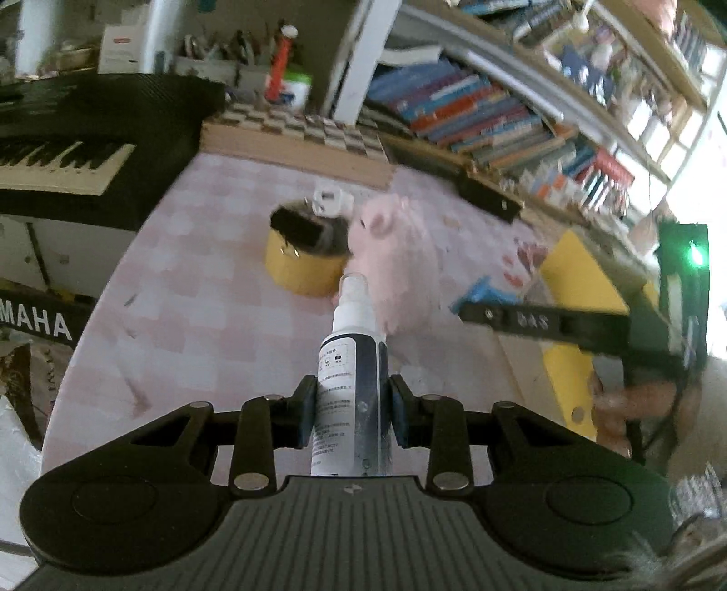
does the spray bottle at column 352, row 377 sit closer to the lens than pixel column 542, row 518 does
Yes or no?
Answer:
no
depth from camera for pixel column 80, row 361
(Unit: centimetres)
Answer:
17.7 centimetres
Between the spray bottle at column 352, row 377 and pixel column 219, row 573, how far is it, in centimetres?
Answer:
9.7 centimetres
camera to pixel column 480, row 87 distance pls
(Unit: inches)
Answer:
22.3 inches
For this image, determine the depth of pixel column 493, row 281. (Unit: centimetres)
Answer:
41.5 centimetres
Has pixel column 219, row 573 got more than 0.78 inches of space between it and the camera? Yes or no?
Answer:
yes
